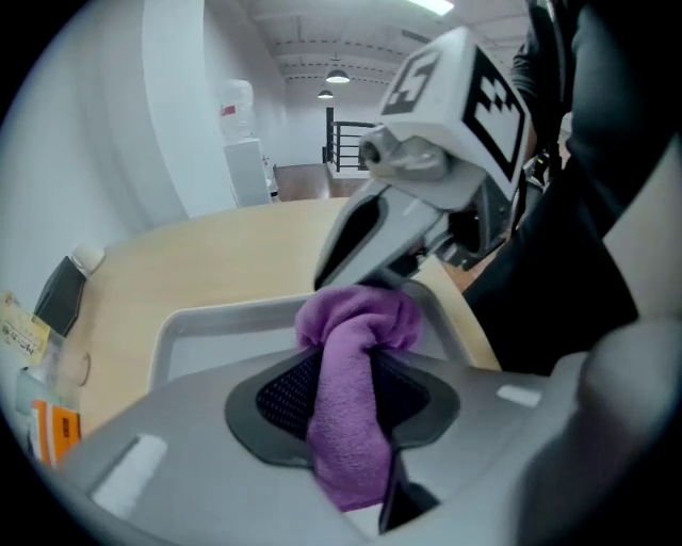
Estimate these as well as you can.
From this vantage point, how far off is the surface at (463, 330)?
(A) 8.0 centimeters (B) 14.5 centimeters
B
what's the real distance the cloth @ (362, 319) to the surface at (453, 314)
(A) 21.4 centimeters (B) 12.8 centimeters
B
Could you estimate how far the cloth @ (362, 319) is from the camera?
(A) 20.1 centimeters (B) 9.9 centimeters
B
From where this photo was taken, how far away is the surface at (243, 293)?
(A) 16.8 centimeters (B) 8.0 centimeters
A
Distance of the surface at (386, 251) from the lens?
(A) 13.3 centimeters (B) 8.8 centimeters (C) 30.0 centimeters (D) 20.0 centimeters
B
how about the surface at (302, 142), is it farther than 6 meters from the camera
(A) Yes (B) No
B
